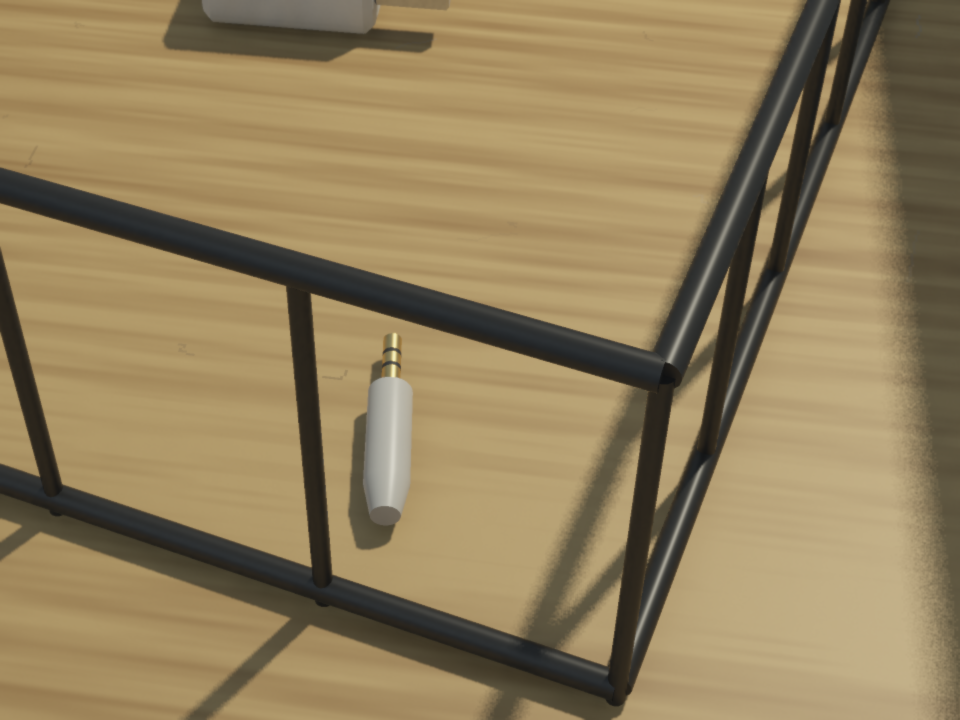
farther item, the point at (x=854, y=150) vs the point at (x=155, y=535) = the point at (x=854, y=150)
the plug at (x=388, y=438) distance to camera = 10.9 in
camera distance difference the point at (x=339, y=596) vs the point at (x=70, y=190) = 1.6 in
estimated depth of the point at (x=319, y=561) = 10.0 in
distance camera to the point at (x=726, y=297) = 10.0 in
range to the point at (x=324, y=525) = 9.8 in
